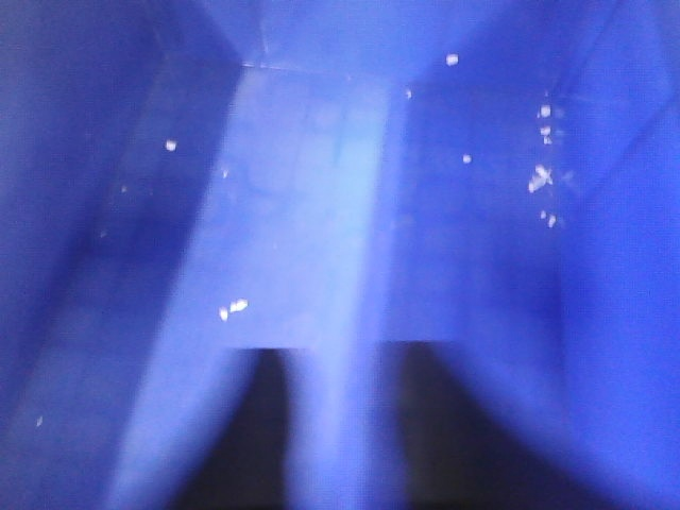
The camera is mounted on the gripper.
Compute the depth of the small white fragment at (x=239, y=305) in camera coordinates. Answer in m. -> ~0.328 m.
